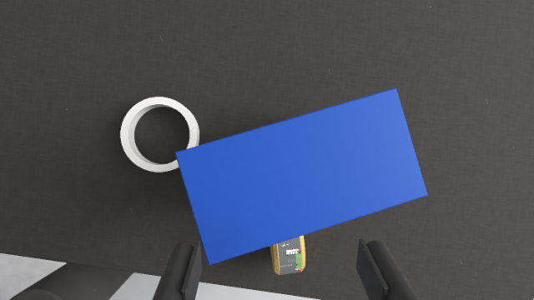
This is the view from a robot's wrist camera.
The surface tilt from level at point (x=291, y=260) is 24°.
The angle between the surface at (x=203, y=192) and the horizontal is 0°.
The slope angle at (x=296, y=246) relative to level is 1°.
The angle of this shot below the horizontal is 86°.
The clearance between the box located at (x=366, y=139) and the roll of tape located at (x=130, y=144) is 1.8 cm.
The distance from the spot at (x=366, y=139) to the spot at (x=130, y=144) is 30.9 cm.
